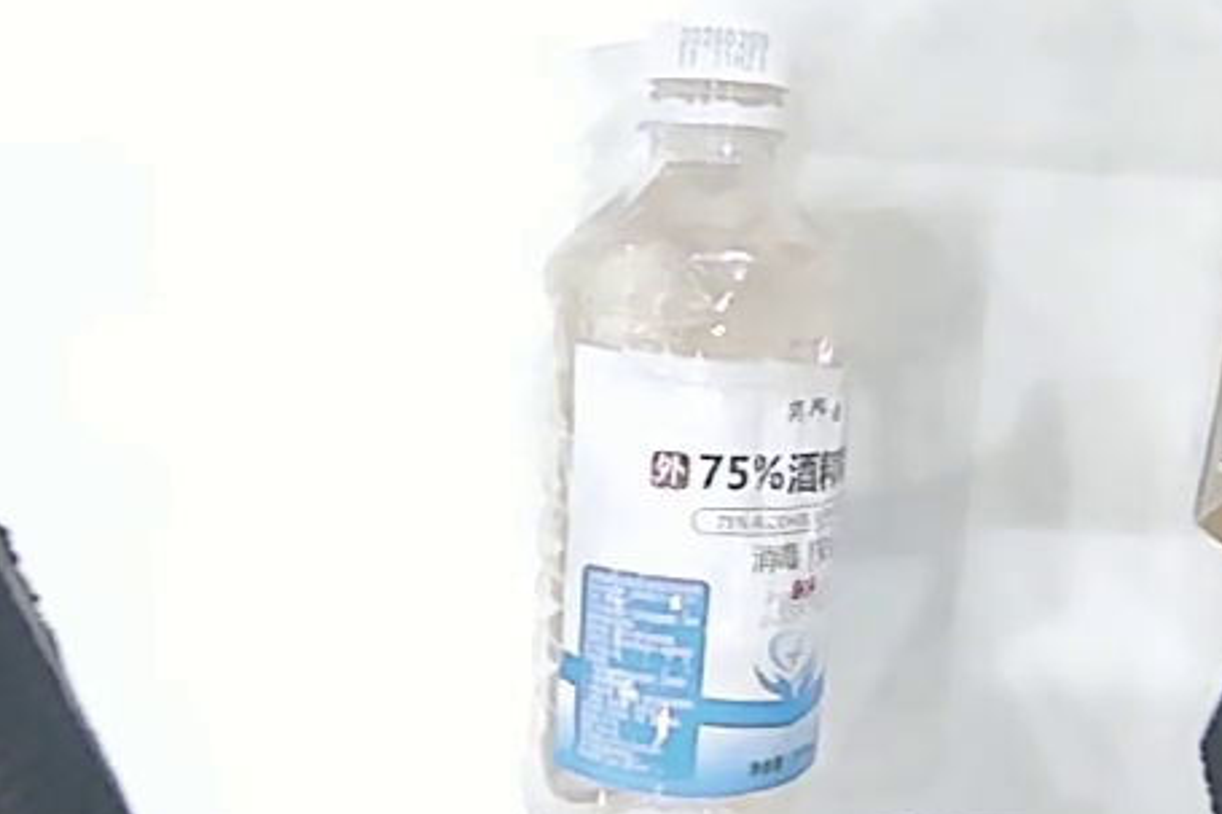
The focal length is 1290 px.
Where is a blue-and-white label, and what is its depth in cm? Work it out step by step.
Position in the image: (699, 509)
Edges: (684, 795), (712, 361)
Span in pixels = √((712 - 684)² + (795 - 361)²) = 435 px
True span ≈ 8.9 cm
Distance from the camera = focal length × true span / span in pixels = 1290 × 8.9 / 435 = 26.4 cm
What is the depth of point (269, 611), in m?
0.323
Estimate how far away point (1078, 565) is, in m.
0.322
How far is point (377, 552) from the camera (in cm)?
31.9
